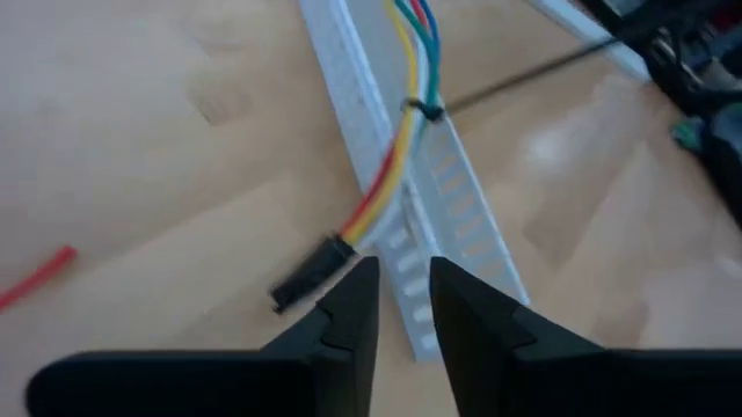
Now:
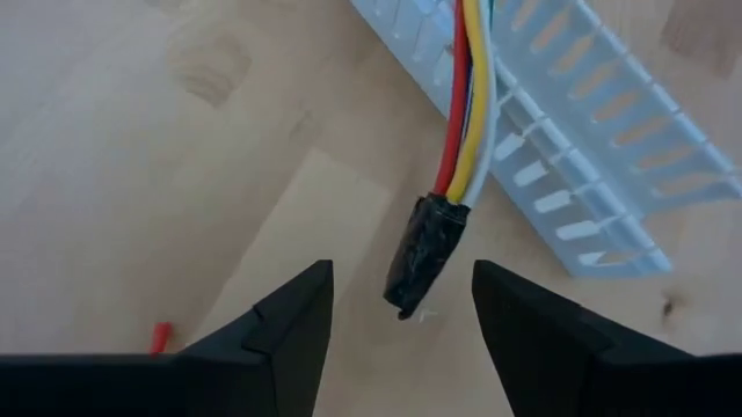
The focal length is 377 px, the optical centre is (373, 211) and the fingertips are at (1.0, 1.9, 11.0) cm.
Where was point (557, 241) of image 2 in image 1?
[412, 323]
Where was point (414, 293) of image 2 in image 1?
[292, 296]
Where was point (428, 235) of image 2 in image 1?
[322, 259]
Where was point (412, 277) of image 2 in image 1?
[297, 284]
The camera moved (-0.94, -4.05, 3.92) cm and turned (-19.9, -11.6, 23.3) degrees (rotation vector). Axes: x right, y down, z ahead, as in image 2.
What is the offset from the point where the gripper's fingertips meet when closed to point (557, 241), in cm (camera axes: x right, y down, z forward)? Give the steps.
Same point in image 1: (412, 323)
Lens distortion: small
Corrected for the turn = (412, 323) rotated by (19.9, 11.6, -23.3) degrees = (504, 154)
Parallax in y = 154 - 241 = -87 px
Pixels from centre = 154 - 211 = -57 px
Depth = (focal length * move down - pixels from centre * move ahead) / parallax = (377 * (-4.05) - (-57) * 3.92) / (-87) = (-1526.85 - (-223.44)) / (-87) = -1303.41 / (-87) = 15.0 cm
Right of the camera = (x - centre x) * depth / focal length = (557 - 373) * 15.0 / 377 = 7.3 cm
Down from the camera = (y - centre y) * depth / focal length = (241 - 211) * 15.0 / 377 = 1.2 cm
Offset = (right, down, depth) - fingertips = (7.3, 1.2, 15.0) - (1.0, 1.9, 11.0) = (6.3, -0.7, 4.0) cm
Is that point where the fingertips would close? no
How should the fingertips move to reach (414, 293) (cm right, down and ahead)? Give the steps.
Same point in image 1: (292, 296)
Lens distortion: small
Corrected for the turn = (292, 296) rotated by (19.9, 11.6, -23.3) degrees = (382, 175)
Parallax in y = 175 - 293 = -118 px
Pixels from centre = 175 - 211 = -36 px
Depth = (focal length * move down - pixels from centre * move ahead) / parallax = (377 * (-4.05) - (-36) * 3.92) / (-118) = (-1526.85 - (-141.12)) / (-118) = -1385.73 / (-118) = 11.7 cm
Right of the camera = (x - centre x) * depth / focal length = (414 - 373) * 11.7 / 377 = 1.3 cm
Down from the camera = (y - centre y) * depth / focal length = (293 - 211) * 11.7 / 377 = 2.5 cm
Offset = (right, down, depth) - fingertips = (1.3, 2.5, 11.7) - (1.0, 1.9, 11.0) = (0.3, 0.6, 0.7) cm
Is that point where the fingertips would close? maybe
